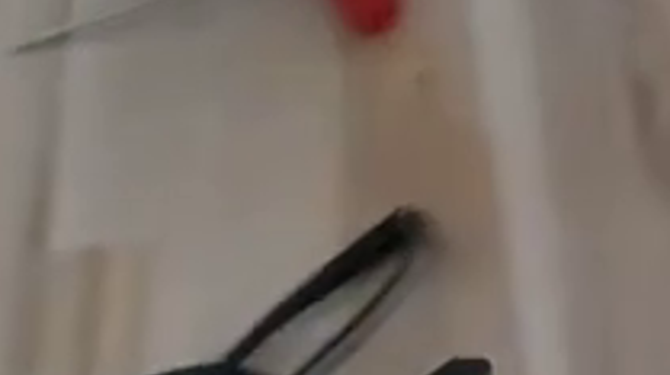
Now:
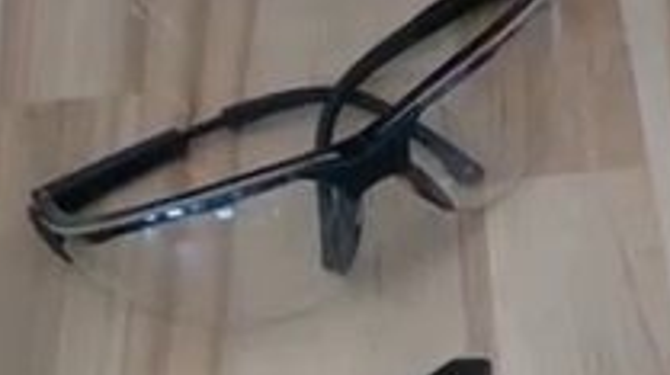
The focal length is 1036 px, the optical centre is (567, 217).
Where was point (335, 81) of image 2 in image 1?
[222, 357]
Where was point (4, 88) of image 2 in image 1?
out of view
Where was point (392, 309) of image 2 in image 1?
out of view
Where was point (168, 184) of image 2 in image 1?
out of view
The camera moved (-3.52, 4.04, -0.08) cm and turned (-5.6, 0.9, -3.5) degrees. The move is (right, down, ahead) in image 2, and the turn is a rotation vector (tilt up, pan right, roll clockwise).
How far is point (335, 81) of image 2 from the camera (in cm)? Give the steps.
Same point in image 1: (222, 357)
Lens distortion: small
Corrected for the turn = (222, 357) rotated by (5.6, -0.9, 3.5) degrees = (202, 234)
Parallax in y = 234 - 81 = 153 px
Pixels from centre = 234 - 217 = 17 px
Depth = (focal length * move down - pixels from centre * move ahead) / parallax = (1036 * 4.04 - 17 * (-0.08)) / 153 = (4185.44 - (-1.36)) / 153 = 4186.8 / 153 = 27.4 cm
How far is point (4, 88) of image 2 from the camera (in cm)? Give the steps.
Same point in image 1: out of view, so can't triangulate
Depth: about 27.7 cm
